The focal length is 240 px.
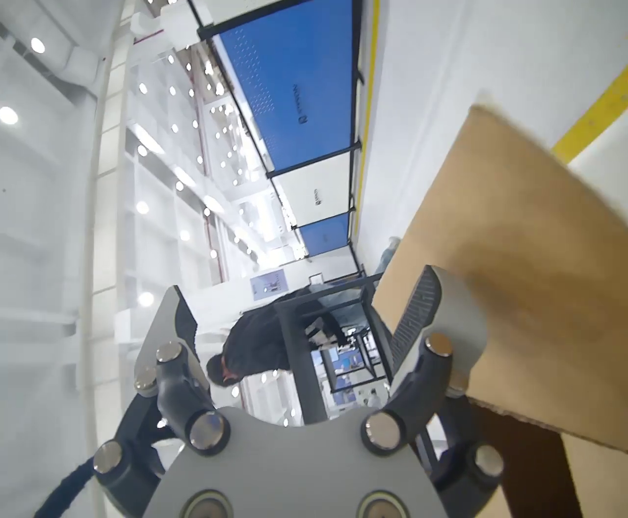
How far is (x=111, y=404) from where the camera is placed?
2.824 metres

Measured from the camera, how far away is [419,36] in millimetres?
1176

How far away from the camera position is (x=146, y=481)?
61 millimetres

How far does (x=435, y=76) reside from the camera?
1182 millimetres

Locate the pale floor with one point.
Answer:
[467,73]

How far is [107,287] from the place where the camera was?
3.134m

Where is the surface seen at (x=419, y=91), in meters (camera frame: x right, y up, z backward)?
(0.694, 1.065, -1.372)

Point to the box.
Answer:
(593, 485)

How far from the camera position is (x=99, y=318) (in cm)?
305.9

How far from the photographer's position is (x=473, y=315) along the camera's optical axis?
3.12 inches

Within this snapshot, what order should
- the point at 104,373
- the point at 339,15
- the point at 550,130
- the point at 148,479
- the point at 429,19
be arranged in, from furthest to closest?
the point at 104,373, the point at 339,15, the point at 429,19, the point at 550,130, the point at 148,479

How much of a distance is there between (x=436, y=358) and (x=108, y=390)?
13.212 ft

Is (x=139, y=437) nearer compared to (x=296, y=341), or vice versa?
(x=139, y=437)

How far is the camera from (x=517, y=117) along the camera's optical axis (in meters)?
0.821

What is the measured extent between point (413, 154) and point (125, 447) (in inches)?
78.78

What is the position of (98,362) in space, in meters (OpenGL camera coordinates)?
(-2.634, -1.229, -2.948)

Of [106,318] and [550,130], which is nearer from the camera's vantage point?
[550,130]

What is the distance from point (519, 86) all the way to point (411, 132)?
88.4cm

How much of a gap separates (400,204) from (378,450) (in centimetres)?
236.5
